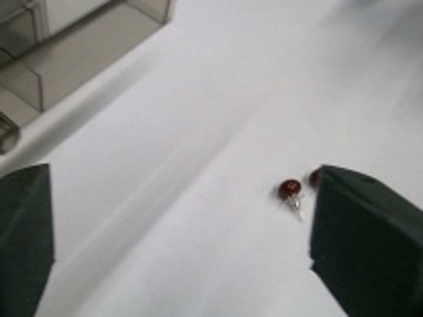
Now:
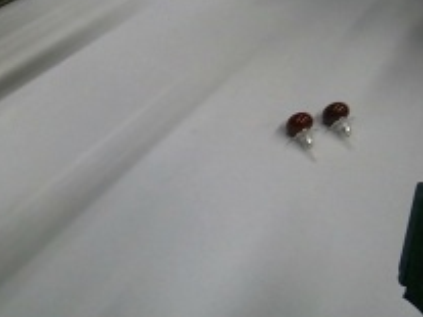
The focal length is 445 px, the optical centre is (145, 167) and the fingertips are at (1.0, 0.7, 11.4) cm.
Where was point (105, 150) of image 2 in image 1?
[124, 215]
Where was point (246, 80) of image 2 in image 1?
[243, 143]
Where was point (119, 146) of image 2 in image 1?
[136, 211]
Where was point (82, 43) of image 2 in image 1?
[100, 106]
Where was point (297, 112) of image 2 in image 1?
[288, 178]
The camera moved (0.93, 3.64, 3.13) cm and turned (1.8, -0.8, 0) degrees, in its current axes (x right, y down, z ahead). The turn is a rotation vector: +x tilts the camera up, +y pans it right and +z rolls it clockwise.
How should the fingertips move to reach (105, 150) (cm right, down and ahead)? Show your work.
Match in image 1: (124, 215)
Lens distortion: small
Without the rotation = (124, 215) rotated by (-1.8, 0.8, 0) degrees = (130, 229)
Parallax in y = 229 - 150 = 79 px
Pixels from centre = 229 - 167 = 62 px
Depth = (focal length × move down - pixels from centre × move ahead) / parallax = (445 × 3.64 - 62 × 3.13) / 79 = (1619.8 - 194.06) / 79 = 1425.74 / 79 = 18.0 cm
Right of the camera = (x - centre x) × depth / focal length = (105 - 145) × 18.0 / 445 = -1.6 cm
Down from the camera = (y - centre y) × depth / focal length = (150 - 167) × 18.0 / 445 = -0.7 cm
Offset = (right, down, depth) - fingertips = (-1.6, -0.7, 18.0) - (1.0, 0.7, 11.4) = (-2.6, -1.4, 6.6) cm
Would the fingertips close on that exact spot? no
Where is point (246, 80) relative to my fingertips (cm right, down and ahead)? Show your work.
Match in image 1: (243, 143)
Lens distortion: small
Without the rotation = (243, 143) rotated by (-1.8, 0.8, 0) degrees = (249, 157)
Parallax in y = 157 - 80 = 77 px
Pixels from centre = 157 - 167 = -10 px
Depth = (focal length × move down - pixels from centre × move ahead) / parallax = (445 × 3.64 - (-10) × 3.13) / 77 = (1619.8 - (-31.3)) / 77 = 1651.1 / 77 = 21.4 cm
Right of the camera = (x - centre x) × depth / focal length = (246 - 145) × 21.4 / 445 = 4.9 cm
Down from the camera = (y - centre y) × depth / focal length = (80 - 167) × 21.4 / 445 = -4.2 cm
Offset = (right, down, depth) - fingertips = (4.9, -4.2, 21.4) - (1.0, 0.7, 11.4) = (3.9, -4.9, 10.0) cm
Would the fingertips close on that exact spot? no
